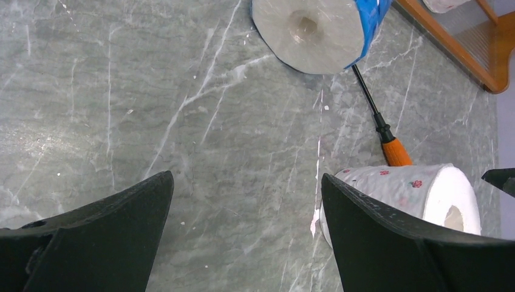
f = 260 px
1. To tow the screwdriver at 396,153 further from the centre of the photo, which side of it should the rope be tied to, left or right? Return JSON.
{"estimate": "right"}
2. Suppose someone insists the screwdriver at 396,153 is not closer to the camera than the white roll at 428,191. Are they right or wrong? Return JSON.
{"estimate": "right"}
